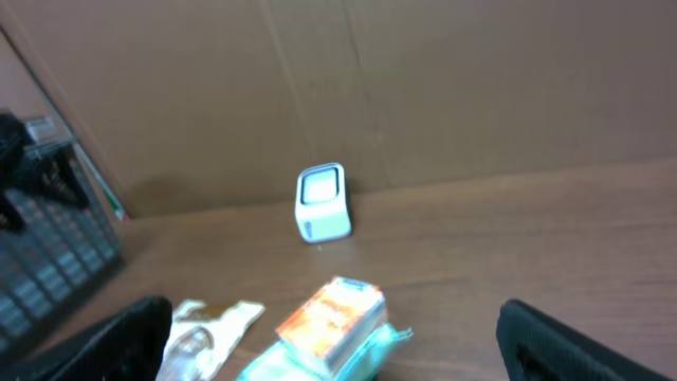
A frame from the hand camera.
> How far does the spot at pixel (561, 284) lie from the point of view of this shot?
roughly 0.377 m
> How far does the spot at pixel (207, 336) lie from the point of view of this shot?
roughly 0.438 m
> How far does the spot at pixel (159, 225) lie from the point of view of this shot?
roughly 0.878 m
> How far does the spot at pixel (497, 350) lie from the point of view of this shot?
roughly 0.334 m
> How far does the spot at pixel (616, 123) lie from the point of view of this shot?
roughly 0.513 m
